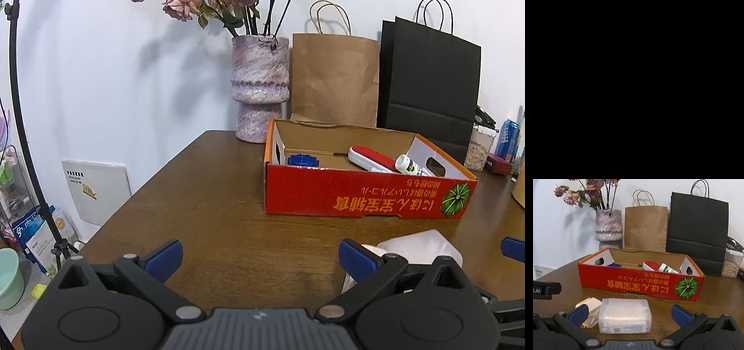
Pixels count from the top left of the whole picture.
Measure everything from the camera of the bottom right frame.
Depth comparison between the spot at pixel (x=694, y=198) and the red cardboard box at (x=640, y=283): which is farther? The spot at pixel (x=694, y=198) is farther.
What's the range from the camera to the spot at pixel (x=642, y=328)? It's roughly 179 mm from the lens.
depth from camera for the spot at pixel (x=706, y=261) It's roughly 471 mm from the lens.
Less than 230 mm from the camera: is that where the jar at (x=732, y=263) is? Answer yes or no. No.
What's the camera depth reading for the spot at pixel (x=731, y=328)? Close to 63 mm.
please estimate depth for the spot at pixel (x=731, y=240) Around 425 mm.
